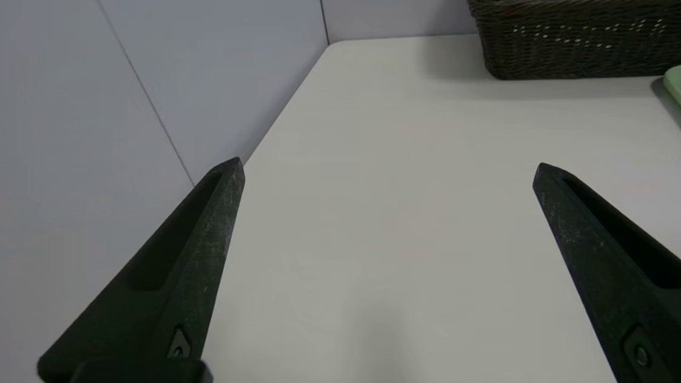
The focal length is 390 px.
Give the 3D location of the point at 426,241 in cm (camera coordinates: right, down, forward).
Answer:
(6.5, 3.7, 29.0)

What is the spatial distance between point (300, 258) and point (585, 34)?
0.361 meters

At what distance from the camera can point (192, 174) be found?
350 mm

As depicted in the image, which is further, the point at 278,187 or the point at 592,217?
the point at 278,187

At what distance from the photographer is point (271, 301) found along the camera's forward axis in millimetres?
276

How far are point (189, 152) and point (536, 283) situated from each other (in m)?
0.291

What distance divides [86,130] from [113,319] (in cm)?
22.7

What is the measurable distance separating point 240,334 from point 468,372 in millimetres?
145

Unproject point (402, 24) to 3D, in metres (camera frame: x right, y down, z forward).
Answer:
(0.097, -0.262, 0.602)

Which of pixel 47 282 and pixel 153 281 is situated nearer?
pixel 153 281

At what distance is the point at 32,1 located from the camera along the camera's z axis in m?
0.214

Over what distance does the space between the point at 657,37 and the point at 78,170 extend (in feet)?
1.695

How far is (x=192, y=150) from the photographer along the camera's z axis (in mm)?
349

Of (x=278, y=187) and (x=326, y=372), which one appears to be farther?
(x=278, y=187)

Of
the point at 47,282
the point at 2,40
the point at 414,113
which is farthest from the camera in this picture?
the point at 414,113

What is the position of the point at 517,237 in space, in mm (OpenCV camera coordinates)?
(128, 33, 278)

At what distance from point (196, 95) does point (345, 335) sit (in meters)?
0.240

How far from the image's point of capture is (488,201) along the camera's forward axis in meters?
0.309

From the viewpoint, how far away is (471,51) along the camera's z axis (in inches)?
20.89

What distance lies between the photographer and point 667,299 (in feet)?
0.223

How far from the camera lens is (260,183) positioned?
0.380m

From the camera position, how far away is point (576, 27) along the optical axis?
37.7 centimetres

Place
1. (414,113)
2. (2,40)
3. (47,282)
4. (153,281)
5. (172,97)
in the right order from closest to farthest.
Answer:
1. (153,281)
2. (2,40)
3. (47,282)
4. (172,97)
5. (414,113)
